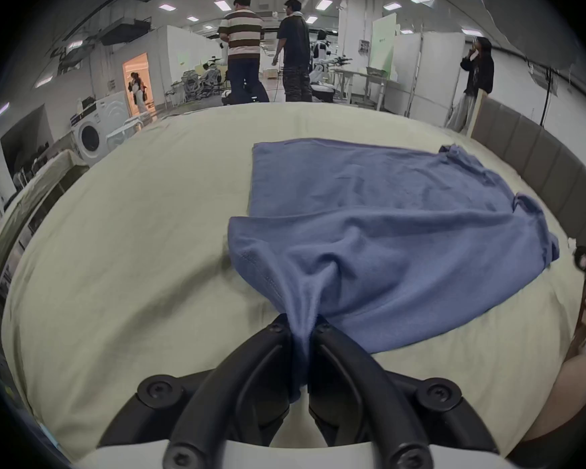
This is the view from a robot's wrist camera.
Judging by eye, point (347, 234) is 0.177m from the camera.
Between point (207, 227) and point (343, 249), the more distant from the lens is point (207, 227).
Relative to point (268, 204), point (215, 139) is further back by 0.172m.
Measured from the camera, point (267, 202) is 0.209m away.
